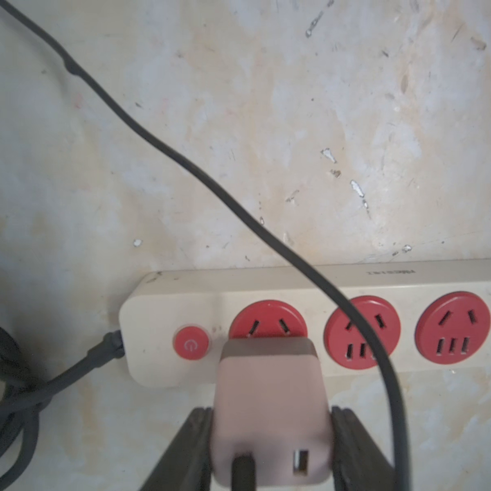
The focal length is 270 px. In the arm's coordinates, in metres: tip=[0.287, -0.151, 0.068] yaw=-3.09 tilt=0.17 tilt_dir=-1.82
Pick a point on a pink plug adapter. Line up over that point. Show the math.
Pink plug adapter: pixel (271, 408)
Where the gripper would land: (262, 414)
Gap right in the picture ~ 0.003 m
Gap up in the picture ~ 0.011 m
Picture right, in the arm's axes = (cos(yaw), sin(yaw)) = (cos(-3.09), sin(-3.09)) = (-0.999, -0.052)
Picture up, in the arm's axes = (-sin(yaw), cos(yaw)) = (0.052, -0.999)
Move = gap right * picture right + gap up * picture up = 0.003 * (-0.999, -0.052) + 0.011 * (0.052, -0.999) = (-0.002, -0.011) m
New position = tip + move = (0.287, -0.151) + (-0.002, -0.011) = (0.285, -0.162) m
Length of the move = sqrt((-0.002)**2 + (-0.011)**2) = 0.011 m
Lined up already (within 0.02 m)? 0.011 < 0.02, so yes
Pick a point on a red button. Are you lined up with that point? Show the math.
Red button: pixel (190, 343)
Where the gripper would land: (262, 414)
Gap right in the picture ~ -0.030 m
Gap up in the picture ~ 0.007 m
Picture right, in the arm's axes = (cos(yaw), sin(yaw)) = (cos(-3.09), sin(-3.09)) = (-0.999, -0.052)
Picture up, in the arm's axes = (-sin(yaw), cos(yaw)) = (0.052, -0.999)
Move = gap right * picture right + gap up * picture up = -0.030 * (-0.999, -0.052) + 0.007 * (0.052, -0.999) = (0.030, -0.005) m
New position = tip + move = (0.287, -0.151) + (0.030, -0.005) = (0.317, -0.156) m
Length of the move = sqrt(0.030**2 + (-0.005)**2) = 0.030 m
Lined up (within 0.02 m)? 0.030 >= 0.02, so no
